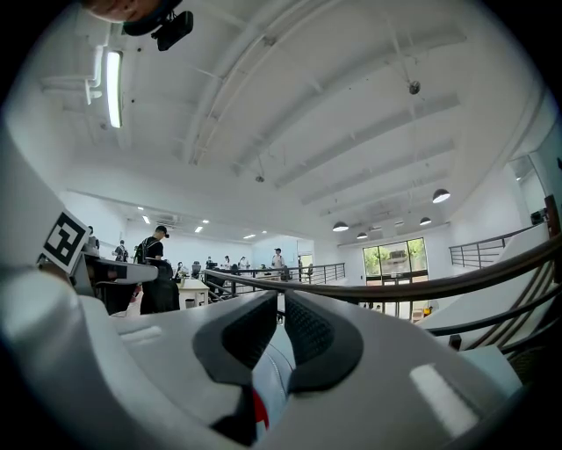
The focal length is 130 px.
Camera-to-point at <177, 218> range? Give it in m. 5.41 metres
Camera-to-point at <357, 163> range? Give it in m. 3.47 metres
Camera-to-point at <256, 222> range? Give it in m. 4.13 metres
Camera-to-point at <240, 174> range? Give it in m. 3.65 metres
